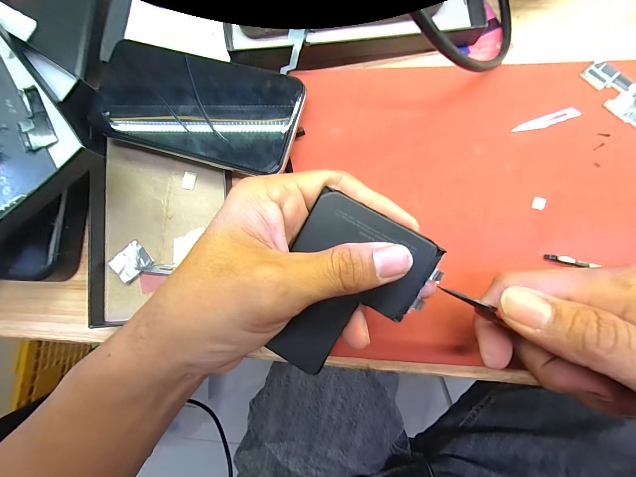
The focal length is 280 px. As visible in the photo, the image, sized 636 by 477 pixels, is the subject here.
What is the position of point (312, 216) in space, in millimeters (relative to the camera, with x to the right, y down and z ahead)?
(-3, -11, 138)

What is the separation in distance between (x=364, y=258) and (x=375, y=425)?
28.0 cm

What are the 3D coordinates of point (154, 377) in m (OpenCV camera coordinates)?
(-0.069, 0.058, 0.117)

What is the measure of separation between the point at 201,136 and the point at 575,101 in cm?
24.2

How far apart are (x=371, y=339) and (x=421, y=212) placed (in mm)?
88

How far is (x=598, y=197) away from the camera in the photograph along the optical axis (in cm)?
17.2

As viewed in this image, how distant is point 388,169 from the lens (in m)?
0.186

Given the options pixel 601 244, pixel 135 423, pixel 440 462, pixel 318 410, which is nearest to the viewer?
pixel 135 423

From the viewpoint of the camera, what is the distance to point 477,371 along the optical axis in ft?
0.574

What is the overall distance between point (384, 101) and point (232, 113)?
0.102m

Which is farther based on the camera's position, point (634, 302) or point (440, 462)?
point (440, 462)

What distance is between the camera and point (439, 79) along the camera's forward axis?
18.8 cm

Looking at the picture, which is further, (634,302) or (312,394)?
(312,394)

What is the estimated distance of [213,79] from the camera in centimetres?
18.4

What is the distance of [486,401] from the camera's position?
0.388 meters

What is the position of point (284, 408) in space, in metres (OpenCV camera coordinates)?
(-0.035, 0.182, 0.299)

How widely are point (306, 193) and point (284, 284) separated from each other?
4.9 cm

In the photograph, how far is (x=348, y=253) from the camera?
4.69 inches

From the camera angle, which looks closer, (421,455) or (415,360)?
(415,360)

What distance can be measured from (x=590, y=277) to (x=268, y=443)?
323 mm

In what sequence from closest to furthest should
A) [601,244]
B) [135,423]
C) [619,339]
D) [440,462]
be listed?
[619,339] < [135,423] < [601,244] < [440,462]

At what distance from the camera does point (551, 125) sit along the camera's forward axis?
0.590ft

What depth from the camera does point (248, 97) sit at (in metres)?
0.180
